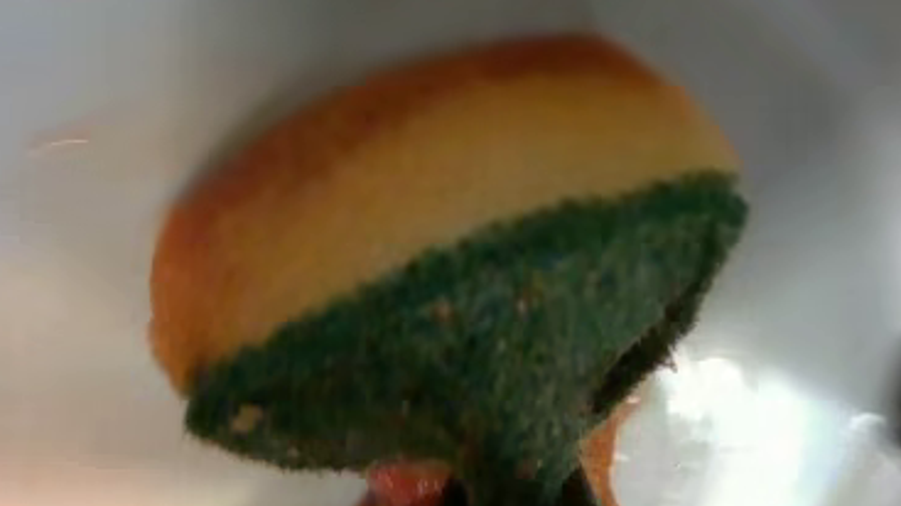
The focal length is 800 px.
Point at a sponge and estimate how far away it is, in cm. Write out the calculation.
Location: (438, 261)
Endpoints: (270, 131), (615, 402)
Span in pixels = sqrt((615 - 270)**2 + (402 - 131)**2) = 439 px
Actual span ~ 4.6 cm
Distance from the camera = focal length * actual span / span in pixels = 800 * 4.6 / 439 = 8.4 cm
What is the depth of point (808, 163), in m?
0.110
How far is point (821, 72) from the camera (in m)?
0.104
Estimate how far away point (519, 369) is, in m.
0.077
